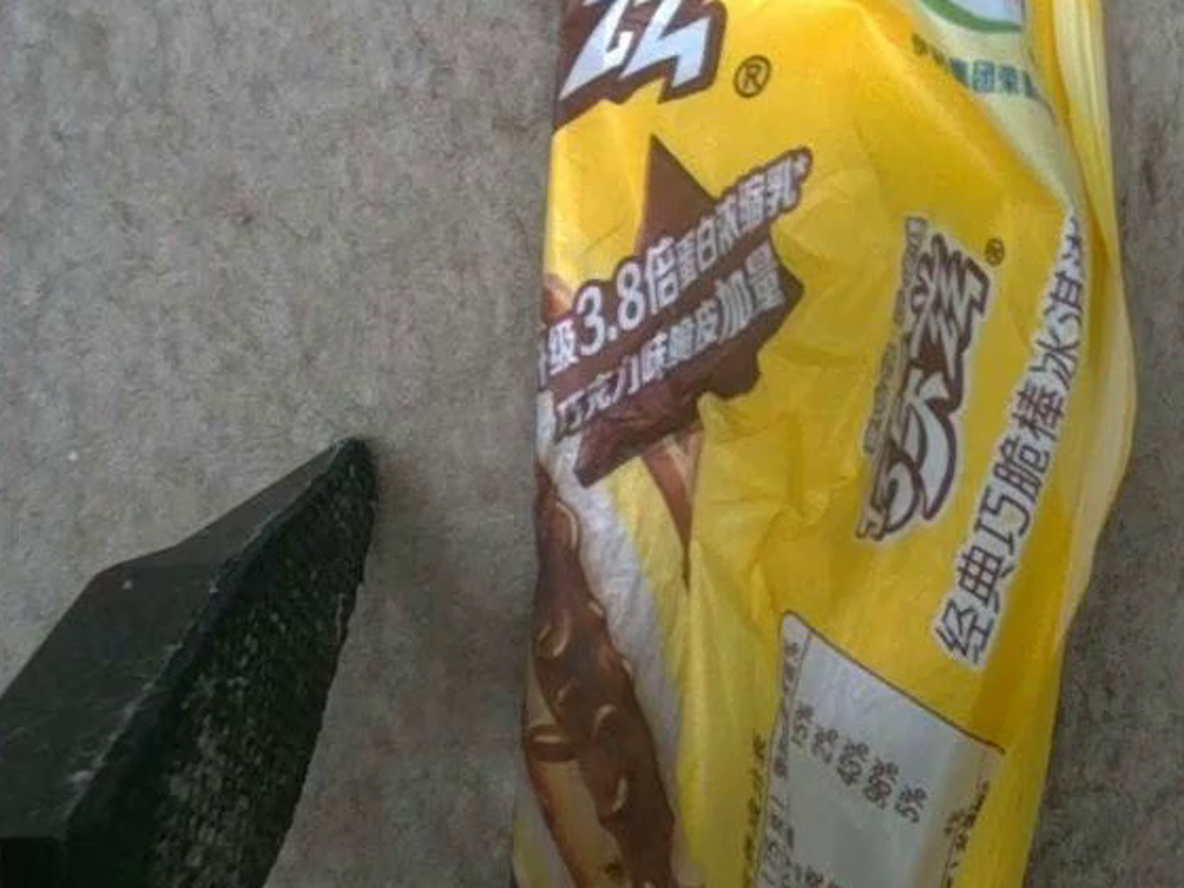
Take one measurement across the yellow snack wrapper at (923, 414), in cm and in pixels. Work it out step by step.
Actual size: about 6.8 cm
Opposite edges: (537, 394), (1132, 425)
Size in pixels = sqrt((1132 - 537)^2 + (425 - 394)^2) = 596 px
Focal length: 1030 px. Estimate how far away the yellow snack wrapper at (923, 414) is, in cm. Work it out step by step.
Depth = focal length * actual size / size in pixels = 1030 * 6.8 / 596 = 11.8 cm
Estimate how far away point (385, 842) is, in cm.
13.3
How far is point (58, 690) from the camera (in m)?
0.081
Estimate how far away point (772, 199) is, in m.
0.110
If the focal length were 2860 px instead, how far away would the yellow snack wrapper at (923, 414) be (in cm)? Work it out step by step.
Depth = focal length * actual size / size in pixels = 2860 * 6.8 / 596 = 32.6 cm
